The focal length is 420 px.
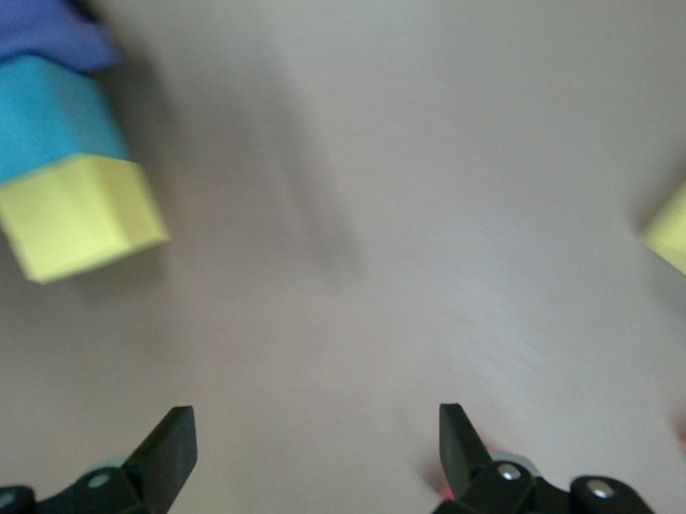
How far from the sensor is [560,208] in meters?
0.292

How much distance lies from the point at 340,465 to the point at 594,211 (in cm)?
27.1

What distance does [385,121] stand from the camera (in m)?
0.286

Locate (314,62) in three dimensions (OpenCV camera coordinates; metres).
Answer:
(-0.021, -0.134, 0.281)

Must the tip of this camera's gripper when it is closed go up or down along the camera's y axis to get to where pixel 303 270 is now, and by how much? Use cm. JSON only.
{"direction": "up", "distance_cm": 5.1}

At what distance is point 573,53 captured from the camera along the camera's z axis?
0.902 feet

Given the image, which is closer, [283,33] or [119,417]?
[283,33]

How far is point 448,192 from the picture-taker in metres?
0.292

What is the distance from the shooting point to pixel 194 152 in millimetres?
294

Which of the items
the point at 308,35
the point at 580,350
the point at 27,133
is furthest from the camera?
the point at 580,350

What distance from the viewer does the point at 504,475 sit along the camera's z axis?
10.2 cm

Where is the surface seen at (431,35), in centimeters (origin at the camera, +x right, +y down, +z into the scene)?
(5.7, -14.9, 27.6)

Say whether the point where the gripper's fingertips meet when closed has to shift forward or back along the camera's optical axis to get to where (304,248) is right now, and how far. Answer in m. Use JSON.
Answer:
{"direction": "forward", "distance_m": 0.139}

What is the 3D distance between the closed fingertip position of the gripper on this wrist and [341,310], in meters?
0.147

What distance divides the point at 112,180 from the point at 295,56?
14.6cm

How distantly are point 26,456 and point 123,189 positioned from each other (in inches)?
9.73

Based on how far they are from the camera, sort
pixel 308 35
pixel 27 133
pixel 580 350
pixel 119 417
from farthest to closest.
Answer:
pixel 119 417
pixel 580 350
pixel 308 35
pixel 27 133

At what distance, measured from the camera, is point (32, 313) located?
1.041ft

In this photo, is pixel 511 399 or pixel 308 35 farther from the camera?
pixel 511 399

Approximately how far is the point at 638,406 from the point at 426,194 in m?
0.231

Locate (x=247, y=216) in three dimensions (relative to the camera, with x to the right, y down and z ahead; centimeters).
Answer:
(-7.1, -3.0, 30.0)

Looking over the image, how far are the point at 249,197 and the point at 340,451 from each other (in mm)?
209

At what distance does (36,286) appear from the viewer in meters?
0.314

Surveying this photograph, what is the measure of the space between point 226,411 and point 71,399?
0.412ft

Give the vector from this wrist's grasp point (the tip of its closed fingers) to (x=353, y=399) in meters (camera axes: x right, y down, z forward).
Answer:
(0.017, 0.049, 0.156)

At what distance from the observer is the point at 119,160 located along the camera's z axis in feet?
0.922
